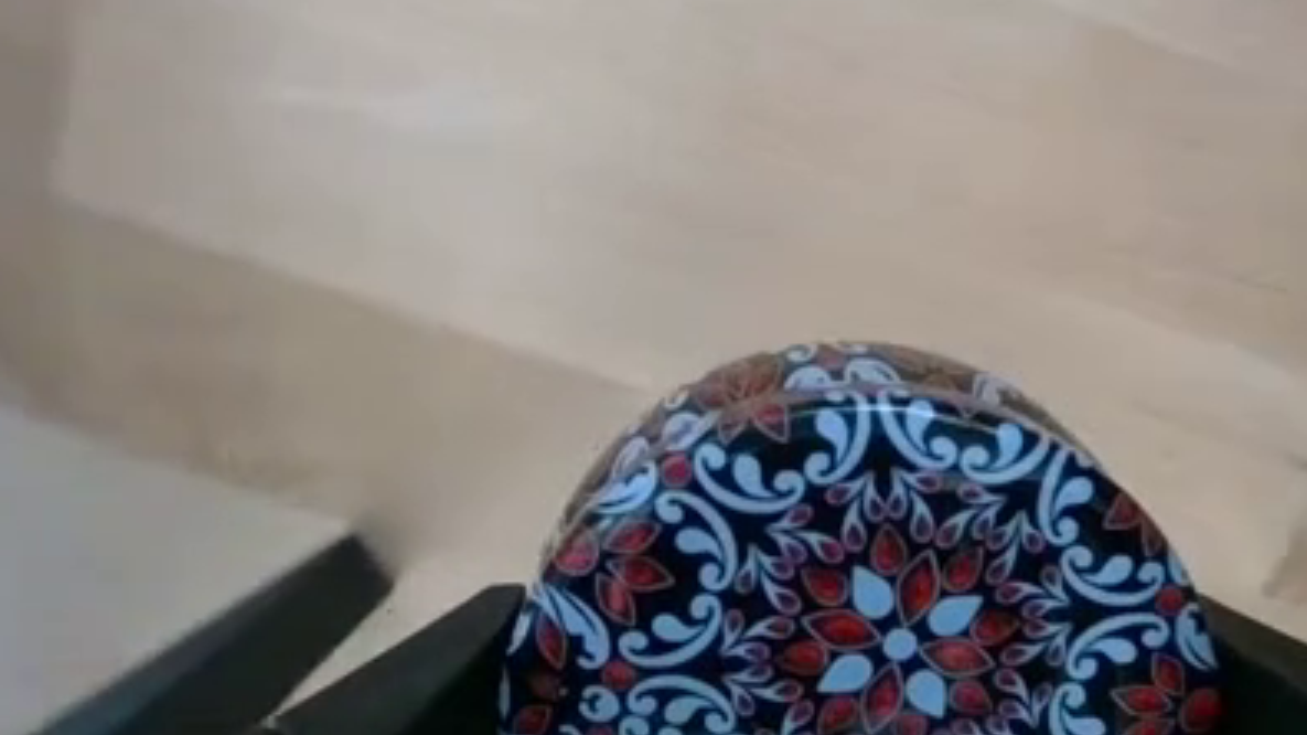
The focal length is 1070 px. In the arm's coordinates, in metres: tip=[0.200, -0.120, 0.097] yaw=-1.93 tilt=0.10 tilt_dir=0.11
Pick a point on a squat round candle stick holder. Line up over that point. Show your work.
Squat round candle stick holder: pixel (848, 690)
Where the gripper would land: (856, 645)
Offset right in the picture ≈ -0.002 m
Offset up in the picture ≈ 0.007 m, after correcting for the viewing angle (in raw pixels, the point is below the landing spot)
Picture right, in the arm's axes = (cos(yaw), sin(yaw)) = (cos(-1.93), sin(-1.93)) = (-0.352, -0.936)
Picture up, in the arm's axes = (-sin(yaw), cos(yaw)) = (0.936, -0.352)
Move = offset right · picture right + offset up · picture up = -0.002 · (-0.352, -0.936) + 0.007 · (0.936, -0.352) = (0.007, -0.001) m
New position = tip + move = (0.200, -0.120) + (0.007, -0.001) = (0.207, -0.121) m
Length of the move = √(0.007² + (-0.001)²) = 0.007 m
Lined up before the move (within 0.02 m)? 0.007 < 0.02, so yes
